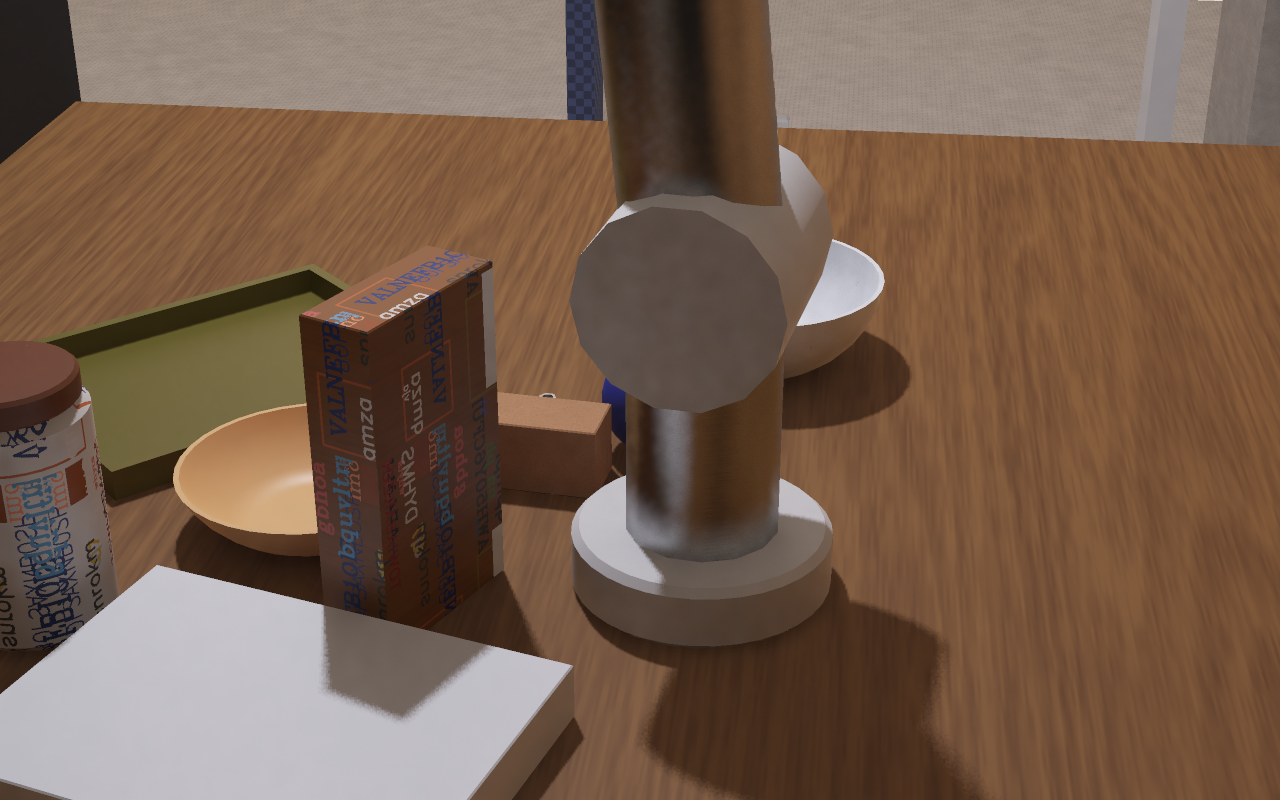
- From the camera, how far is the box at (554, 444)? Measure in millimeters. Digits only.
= 1068
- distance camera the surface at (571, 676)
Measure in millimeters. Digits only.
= 884
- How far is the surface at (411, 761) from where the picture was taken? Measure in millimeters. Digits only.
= 820
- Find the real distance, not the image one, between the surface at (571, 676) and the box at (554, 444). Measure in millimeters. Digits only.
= 212
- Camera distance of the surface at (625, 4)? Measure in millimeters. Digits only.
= 840
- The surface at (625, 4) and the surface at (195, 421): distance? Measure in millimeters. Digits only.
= 450
